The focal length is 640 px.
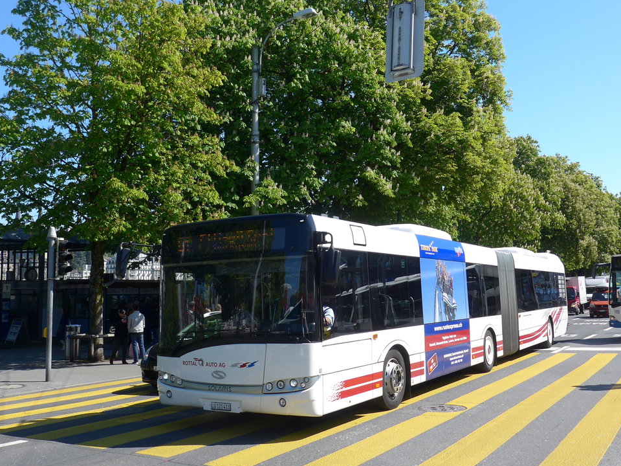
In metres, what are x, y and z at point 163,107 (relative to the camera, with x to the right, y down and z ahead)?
(-4.00, -3.40, 17.28)

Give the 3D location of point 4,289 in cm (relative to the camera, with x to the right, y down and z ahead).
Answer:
(-1242, 230, 2572)

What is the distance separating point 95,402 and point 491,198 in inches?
863

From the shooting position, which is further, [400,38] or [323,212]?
[323,212]

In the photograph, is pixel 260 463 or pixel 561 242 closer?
pixel 260 463

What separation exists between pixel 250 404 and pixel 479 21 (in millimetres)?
22246

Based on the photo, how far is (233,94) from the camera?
20772mm

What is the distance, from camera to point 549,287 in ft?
69.6

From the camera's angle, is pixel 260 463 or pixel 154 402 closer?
pixel 260 463

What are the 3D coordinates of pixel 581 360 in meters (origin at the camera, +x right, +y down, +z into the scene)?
(7.09, 3.34, 16.79)

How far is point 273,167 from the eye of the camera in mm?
20873

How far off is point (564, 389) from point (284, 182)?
1092 centimetres

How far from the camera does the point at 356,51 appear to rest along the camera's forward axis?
20394mm

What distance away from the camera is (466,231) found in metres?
42.3

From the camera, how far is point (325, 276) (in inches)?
327

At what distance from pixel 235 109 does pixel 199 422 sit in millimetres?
13601

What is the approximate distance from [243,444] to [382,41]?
16972 millimetres

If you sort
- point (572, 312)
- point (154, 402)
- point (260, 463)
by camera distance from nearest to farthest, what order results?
point (260, 463)
point (154, 402)
point (572, 312)

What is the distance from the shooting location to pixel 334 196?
22.0 m

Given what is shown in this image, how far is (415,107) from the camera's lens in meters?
22.8

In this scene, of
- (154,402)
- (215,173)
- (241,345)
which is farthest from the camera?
(215,173)

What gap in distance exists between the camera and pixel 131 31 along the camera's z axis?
17.3m

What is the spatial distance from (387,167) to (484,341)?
8.73 m
